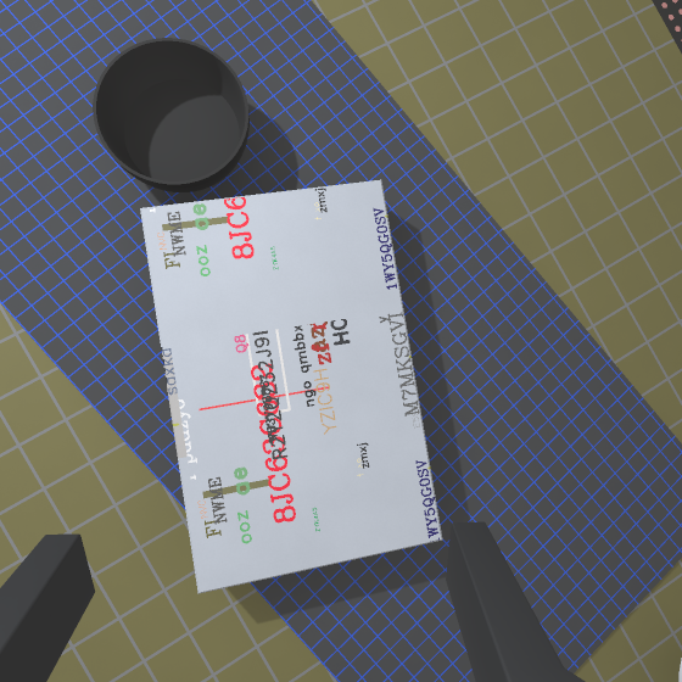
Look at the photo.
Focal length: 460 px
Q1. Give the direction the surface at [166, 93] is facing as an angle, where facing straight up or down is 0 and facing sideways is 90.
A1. 0 deg

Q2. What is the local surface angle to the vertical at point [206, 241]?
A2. 90 deg

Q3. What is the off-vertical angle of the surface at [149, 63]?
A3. 12 deg

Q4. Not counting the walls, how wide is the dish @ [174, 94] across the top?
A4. 0.065m

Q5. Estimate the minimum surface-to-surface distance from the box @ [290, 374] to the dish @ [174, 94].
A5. 0.008m

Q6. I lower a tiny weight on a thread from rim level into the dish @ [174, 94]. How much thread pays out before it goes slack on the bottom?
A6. 0.021m

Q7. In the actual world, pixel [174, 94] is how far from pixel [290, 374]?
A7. 0.151m

